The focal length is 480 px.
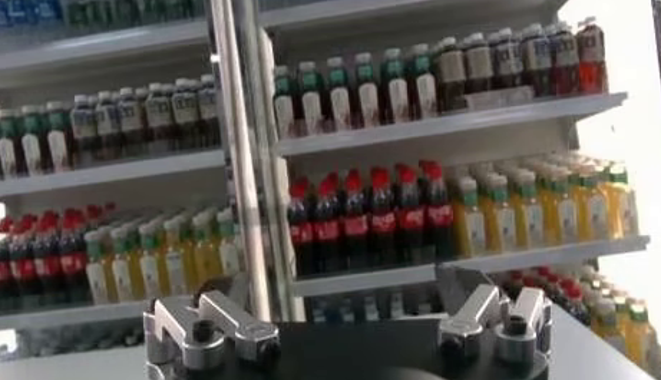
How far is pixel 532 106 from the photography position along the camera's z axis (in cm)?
114.8

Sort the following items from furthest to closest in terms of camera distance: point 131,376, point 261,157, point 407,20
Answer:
point 407,20
point 261,157
point 131,376

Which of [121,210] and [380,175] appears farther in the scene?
[121,210]

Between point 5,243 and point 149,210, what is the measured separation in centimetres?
38.6

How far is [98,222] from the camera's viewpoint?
1.373 m

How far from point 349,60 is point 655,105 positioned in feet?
2.809

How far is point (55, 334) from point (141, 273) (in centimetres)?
44.5

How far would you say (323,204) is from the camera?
1.202 metres

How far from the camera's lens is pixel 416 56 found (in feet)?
3.943

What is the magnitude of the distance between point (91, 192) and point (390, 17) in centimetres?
111.1

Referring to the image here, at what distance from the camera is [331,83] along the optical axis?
4.001 feet

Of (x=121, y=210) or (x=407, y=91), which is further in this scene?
(x=121, y=210)

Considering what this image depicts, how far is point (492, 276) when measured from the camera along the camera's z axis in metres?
1.348

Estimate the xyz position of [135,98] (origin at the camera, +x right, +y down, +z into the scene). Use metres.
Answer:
(-0.522, -0.246, 1.264)

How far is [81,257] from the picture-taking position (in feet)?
4.109

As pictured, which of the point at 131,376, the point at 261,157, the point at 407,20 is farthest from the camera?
the point at 407,20

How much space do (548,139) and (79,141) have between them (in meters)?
1.384

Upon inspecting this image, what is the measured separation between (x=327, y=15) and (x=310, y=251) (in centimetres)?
60.5

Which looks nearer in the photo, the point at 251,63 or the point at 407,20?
the point at 251,63

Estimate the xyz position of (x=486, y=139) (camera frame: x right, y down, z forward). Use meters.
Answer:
(0.497, -0.160, 1.504)

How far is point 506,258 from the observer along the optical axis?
3.747 ft

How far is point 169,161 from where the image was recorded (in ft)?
3.930

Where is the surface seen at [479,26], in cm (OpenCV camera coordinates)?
(46.1, -50.5, 145.0)
